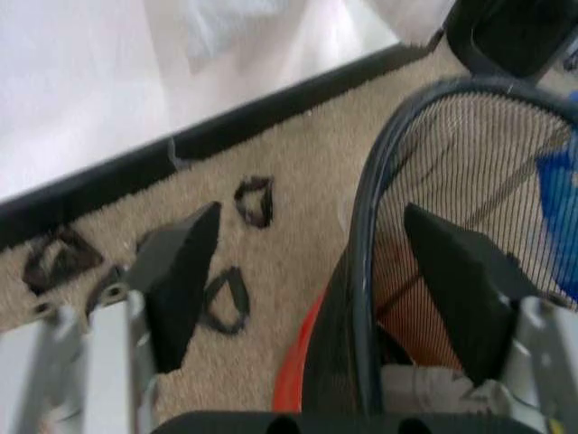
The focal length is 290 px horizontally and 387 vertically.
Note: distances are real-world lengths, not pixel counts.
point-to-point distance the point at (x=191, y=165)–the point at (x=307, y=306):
20.5 centimeters
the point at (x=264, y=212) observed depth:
40.3 centimeters
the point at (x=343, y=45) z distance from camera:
45.2 centimeters
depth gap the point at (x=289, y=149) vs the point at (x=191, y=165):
6.5 centimeters
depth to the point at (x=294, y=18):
35.2 centimeters
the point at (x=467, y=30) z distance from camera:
68.5 centimeters
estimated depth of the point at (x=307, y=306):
37.3 centimeters
